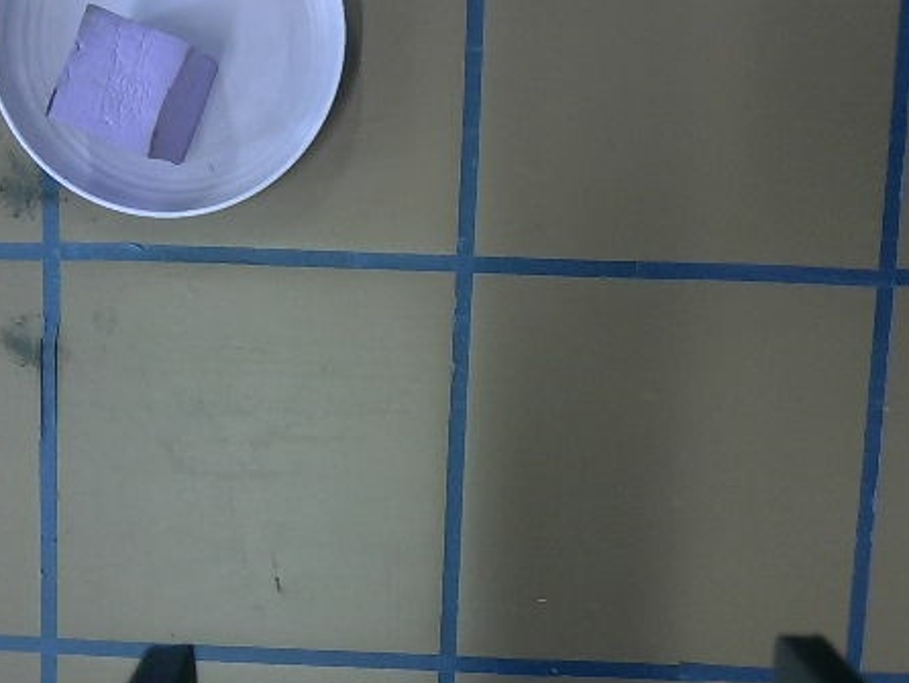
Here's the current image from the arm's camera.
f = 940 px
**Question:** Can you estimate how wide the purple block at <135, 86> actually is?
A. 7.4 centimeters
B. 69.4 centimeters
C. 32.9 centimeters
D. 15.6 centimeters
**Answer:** A

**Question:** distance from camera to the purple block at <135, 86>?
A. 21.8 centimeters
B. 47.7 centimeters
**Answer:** B

